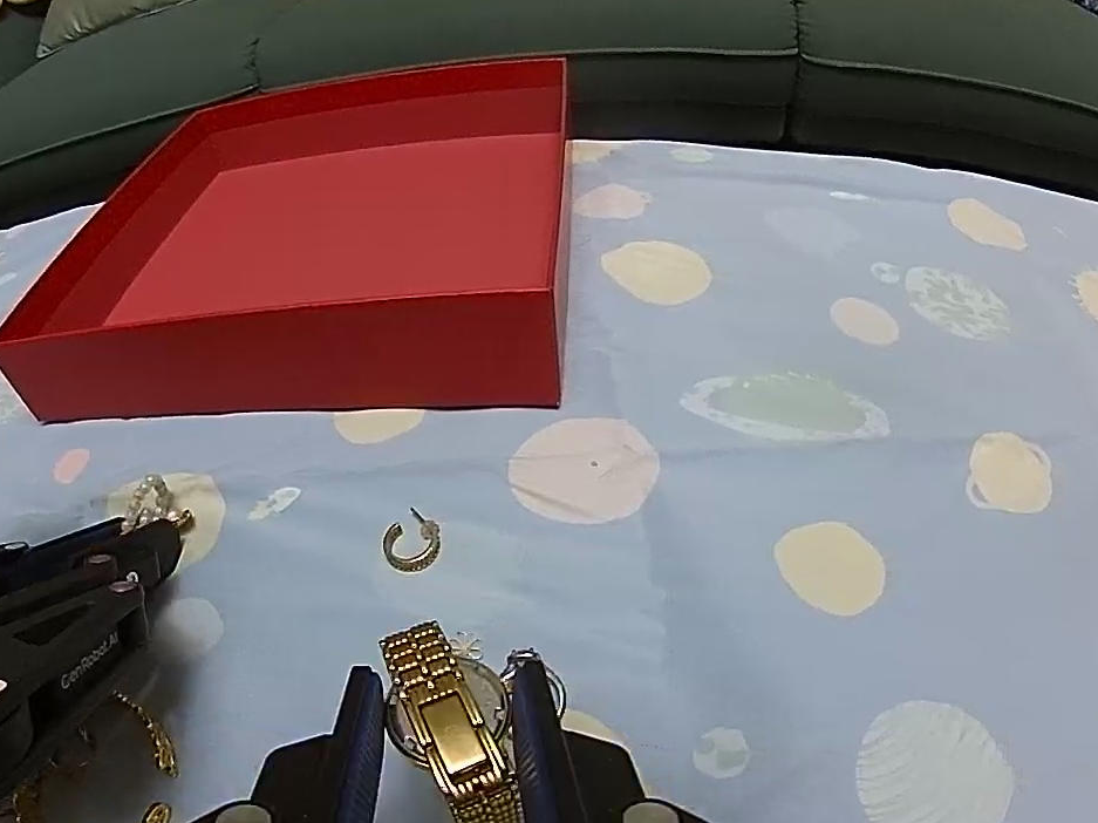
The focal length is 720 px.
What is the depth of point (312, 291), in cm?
32.1
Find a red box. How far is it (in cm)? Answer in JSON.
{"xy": [341, 242], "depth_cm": 34.4}
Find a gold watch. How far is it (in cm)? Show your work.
Pixel: (458, 749)
Edge pixels: (418, 754), (485, 719)
Apparent span = sqrt((485 - 418)**2 + (754 - 719)**2) = 76 px
Physical span ~ 1.4 cm
Depth = focal length * physical span / apparent span = 720 * 1.4 / 76 = 13.3 cm
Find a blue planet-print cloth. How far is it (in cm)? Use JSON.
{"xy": [941, 522], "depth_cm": 18.7}
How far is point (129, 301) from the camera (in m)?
0.349
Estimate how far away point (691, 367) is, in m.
0.248
